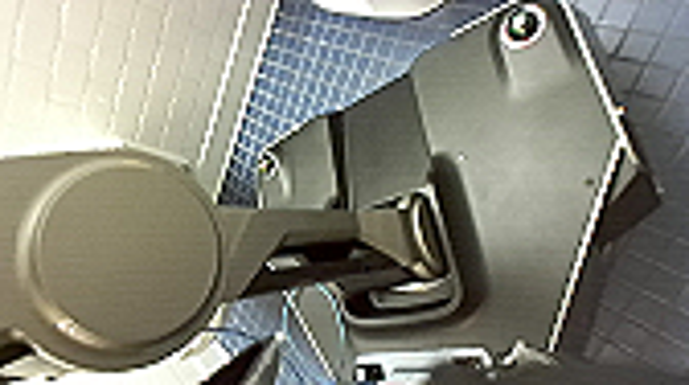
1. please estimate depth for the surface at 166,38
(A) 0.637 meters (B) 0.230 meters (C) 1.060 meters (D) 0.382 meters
C
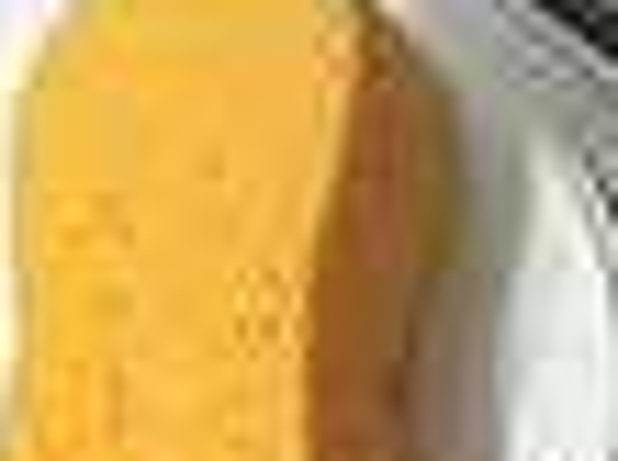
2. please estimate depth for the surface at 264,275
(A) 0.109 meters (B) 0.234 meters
B
